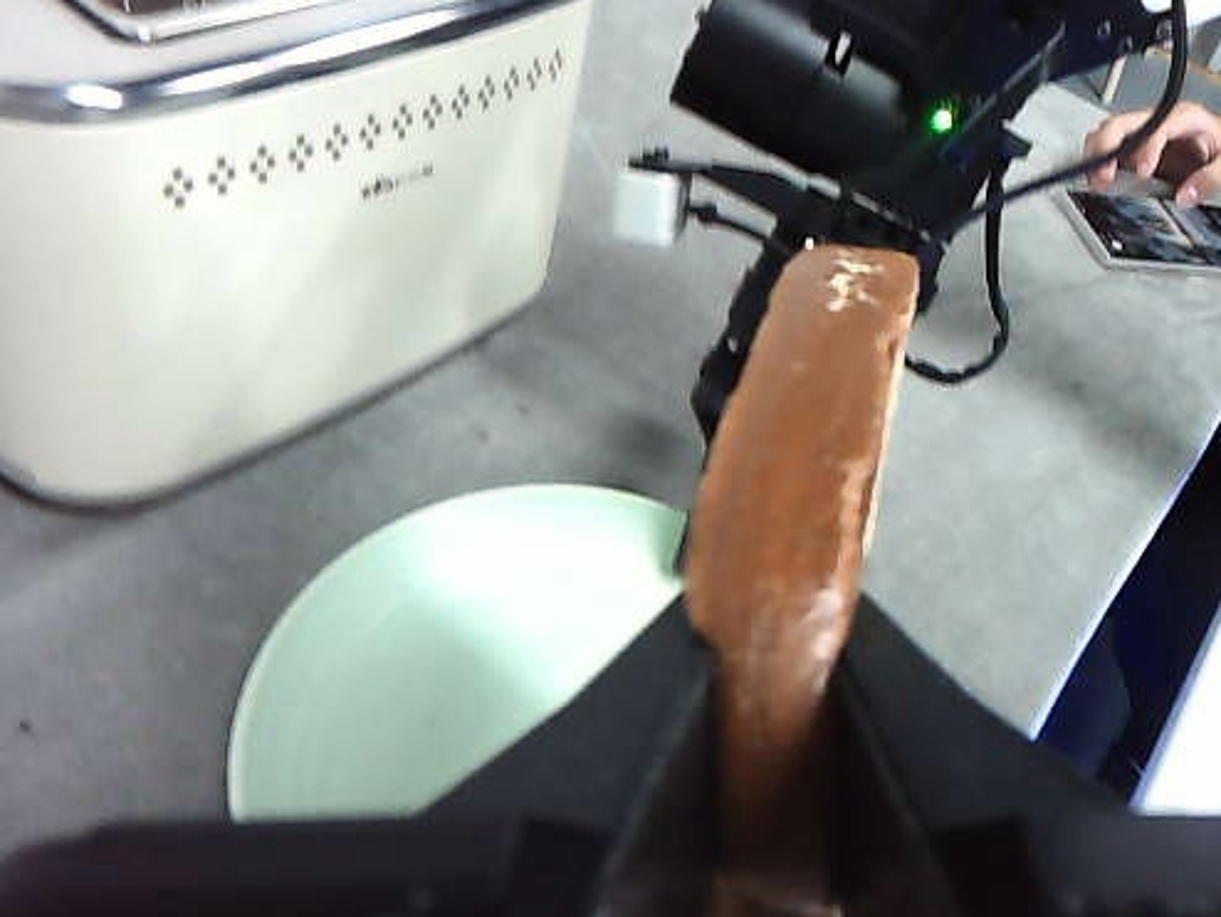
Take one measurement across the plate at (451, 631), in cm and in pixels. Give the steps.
Physical span: about 17.2 cm
Edge pixels: (227, 798), (632, 494)
Span in the image = sqrt((632 - 227)^2 + (798 - 494)^2) = 506 px
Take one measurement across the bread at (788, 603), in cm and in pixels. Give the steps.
Physical span: about 1.6 cm
Edge pixels: (688, 590), (852, 612)
Span in the image = sqrt((852 - 688)^2 + (612 - 590)^2) = 165 px
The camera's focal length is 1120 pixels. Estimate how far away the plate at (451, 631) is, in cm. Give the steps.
Depth = focal length * physical span / span in the image = 1120 * 17.2 / 506 = 38.1 cm
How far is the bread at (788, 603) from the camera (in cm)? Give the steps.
Depth = focal length * physical span / span in the image = 1120 * 1.6 / 165 = 10.9 cm
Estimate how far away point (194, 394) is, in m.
0.39
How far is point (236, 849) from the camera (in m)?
0.06
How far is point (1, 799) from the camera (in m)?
0.33
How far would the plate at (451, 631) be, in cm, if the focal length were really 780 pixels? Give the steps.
Depth = focal length * physical span / span in the image = 780 * 17.2 / 506 = 26.5 cm
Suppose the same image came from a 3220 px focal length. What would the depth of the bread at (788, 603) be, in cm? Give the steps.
Depth = focal length * physical span / span in the image = 3220 * 1.6 / 165 = 31.2 cm
